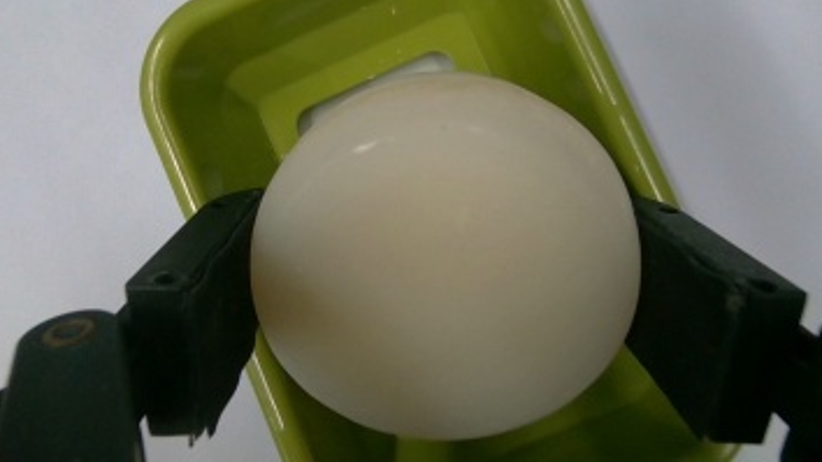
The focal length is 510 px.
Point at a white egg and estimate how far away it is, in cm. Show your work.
Pixel: (444, 237)
Endpoints: (251, 256), (637, 256)
Size in the image = 637 − 251 = 386 px
Physical size ≈ 5.6 cm
Depth = focal length × physical size / size in the image = 510 × 5.6 / 386 = 7.4 cm
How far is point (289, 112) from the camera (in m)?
0.13
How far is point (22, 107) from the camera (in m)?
0.15
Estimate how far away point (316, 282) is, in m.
0.07
